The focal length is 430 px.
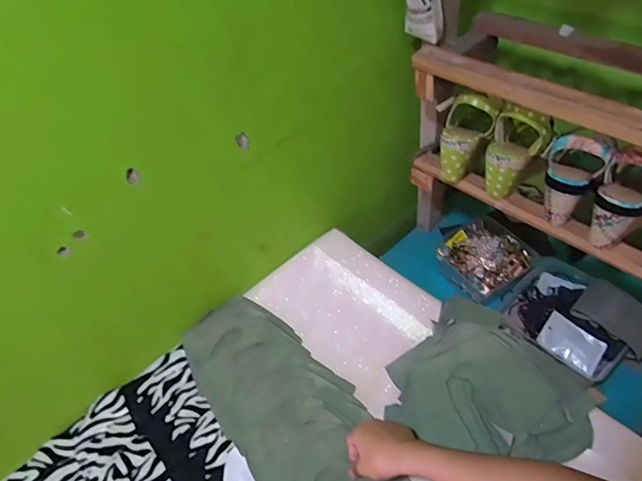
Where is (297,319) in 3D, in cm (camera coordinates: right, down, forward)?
(-3.7, 13.3, 72.6)

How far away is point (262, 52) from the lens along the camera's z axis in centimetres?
60.8

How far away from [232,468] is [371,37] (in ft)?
2.210

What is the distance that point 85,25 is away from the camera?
43.0cm

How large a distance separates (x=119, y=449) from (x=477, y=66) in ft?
2.420

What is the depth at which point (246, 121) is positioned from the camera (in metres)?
0.625

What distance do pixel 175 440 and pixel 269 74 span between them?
52.7cm

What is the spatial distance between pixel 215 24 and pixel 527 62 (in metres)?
0.651

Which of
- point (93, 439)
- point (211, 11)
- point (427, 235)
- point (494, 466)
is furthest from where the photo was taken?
point (427, 235)

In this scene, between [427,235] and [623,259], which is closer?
[623,259]

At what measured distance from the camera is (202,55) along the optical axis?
1.712 feet

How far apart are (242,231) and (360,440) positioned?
363 millimetres

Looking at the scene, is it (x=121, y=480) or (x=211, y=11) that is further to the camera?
(x=121, y=480)

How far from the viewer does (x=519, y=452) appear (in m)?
0.522

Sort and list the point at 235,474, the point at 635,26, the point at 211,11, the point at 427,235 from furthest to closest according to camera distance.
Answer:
the point at 427,235 > the point at 635,26 > the point at 235,474 > the point at 211,11

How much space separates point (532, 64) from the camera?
855 millimetres

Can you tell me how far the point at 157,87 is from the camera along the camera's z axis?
1.645 ft

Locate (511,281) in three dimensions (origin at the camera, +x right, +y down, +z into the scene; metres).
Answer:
(0.373, 0.080, 0.815)

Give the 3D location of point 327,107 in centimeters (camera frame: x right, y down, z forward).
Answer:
(1.3, -22.6, 74.6)

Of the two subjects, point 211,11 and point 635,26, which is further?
point 635,26

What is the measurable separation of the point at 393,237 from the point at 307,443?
0.543 m

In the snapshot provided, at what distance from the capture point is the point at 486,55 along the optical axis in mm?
743

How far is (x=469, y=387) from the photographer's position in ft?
1.825
